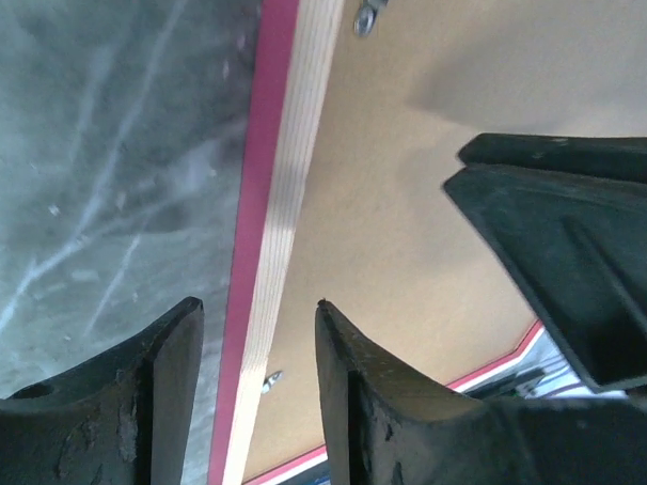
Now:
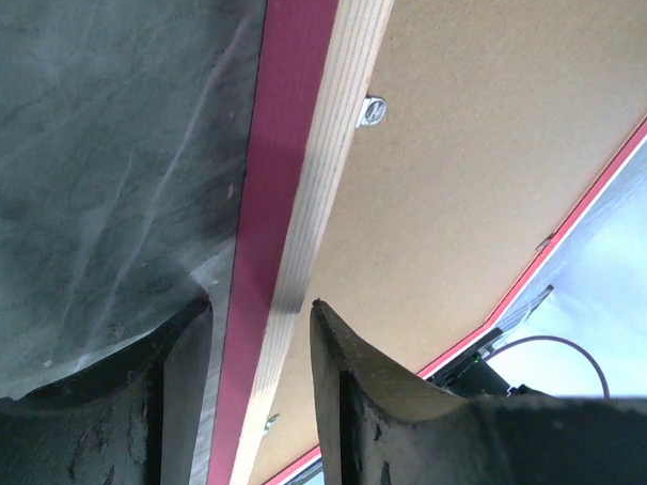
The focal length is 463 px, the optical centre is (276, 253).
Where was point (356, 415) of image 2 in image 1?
on the gripper
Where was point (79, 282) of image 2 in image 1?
[86, 123]
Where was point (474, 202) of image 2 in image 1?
hidden
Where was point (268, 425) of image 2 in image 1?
[269, 382]
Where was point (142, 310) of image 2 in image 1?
[142, 180]
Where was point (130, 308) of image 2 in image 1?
[131, 173]
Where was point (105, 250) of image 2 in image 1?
[109, 95]
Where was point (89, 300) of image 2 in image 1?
[93, 148]
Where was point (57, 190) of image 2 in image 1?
[70, 15]
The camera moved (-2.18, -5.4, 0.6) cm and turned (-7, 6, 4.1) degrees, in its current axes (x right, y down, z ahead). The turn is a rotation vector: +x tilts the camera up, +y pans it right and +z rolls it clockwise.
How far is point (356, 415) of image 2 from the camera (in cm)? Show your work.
Match in image 1: it moves with the camera, so can't triangulate
Estimated depth ≈ 6.1 cm
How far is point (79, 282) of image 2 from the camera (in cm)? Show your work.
Match in image 1: (86, 123)
Lens distortion: small
Corrected for the turn = (86, 123) rotated by (7, -6, -4.1) degrees = (5, 68)
Parallax in y = 68 − 282 = -214 px
Pixels from centre = 68 − 253 = -185 px
Depth = (focal length × move down − pixels from centre × move ahead) ÷ parallax = (463 × (-5.4) − (-185) × 0.6) ÷ (-214) = (-2500.2 − (-111)) ÷ (-214) = -2389.2 ÷ (-214) = 11.2 cm
